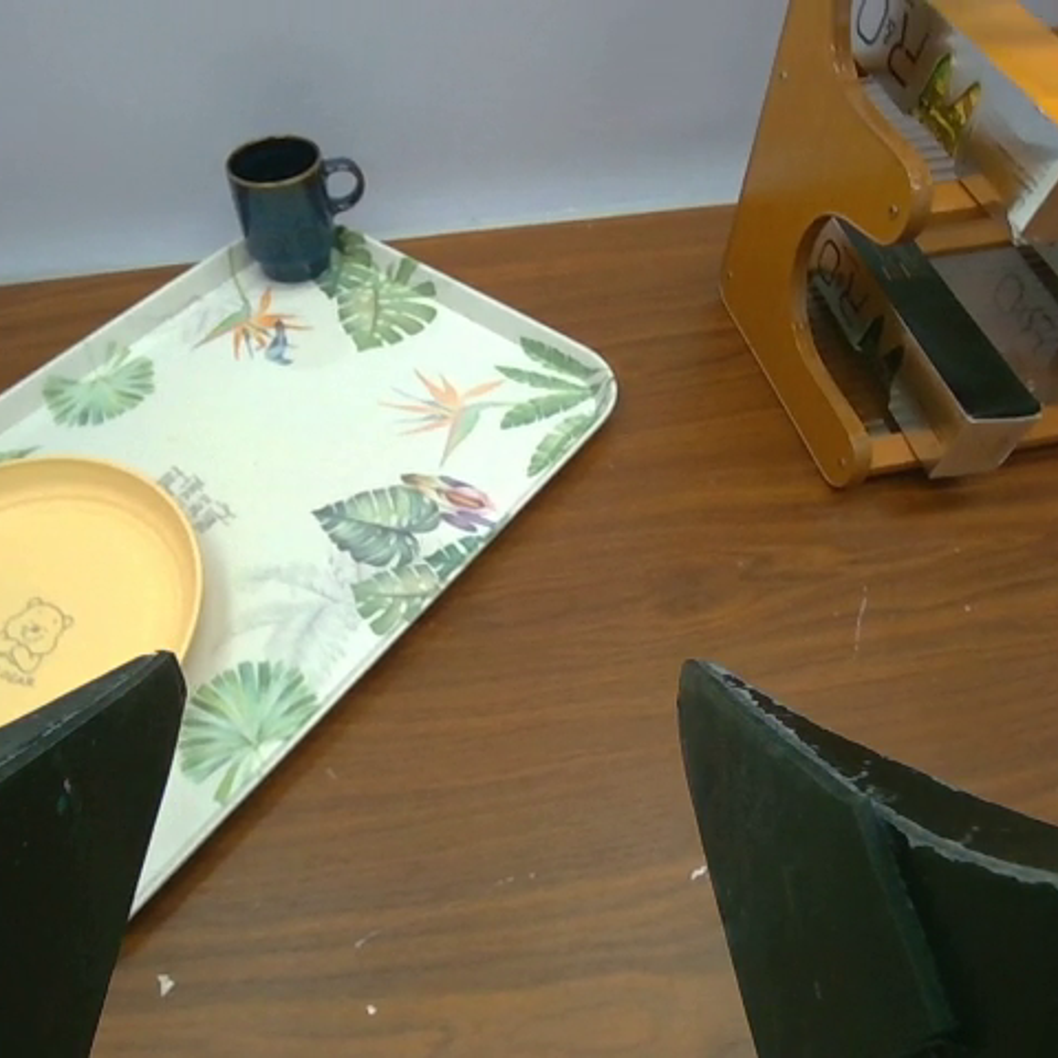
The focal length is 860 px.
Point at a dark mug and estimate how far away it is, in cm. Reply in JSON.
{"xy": [287, 208], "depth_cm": 55.9}
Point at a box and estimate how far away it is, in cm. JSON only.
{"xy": [1030, 122], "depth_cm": 35.3}
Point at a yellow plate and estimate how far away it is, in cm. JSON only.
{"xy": [31, 574], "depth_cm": 46.0}
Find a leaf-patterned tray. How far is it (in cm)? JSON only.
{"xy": [351, 428], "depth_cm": 52.4}
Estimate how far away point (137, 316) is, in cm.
57.5
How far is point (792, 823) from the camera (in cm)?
9.7
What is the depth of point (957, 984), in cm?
6.4
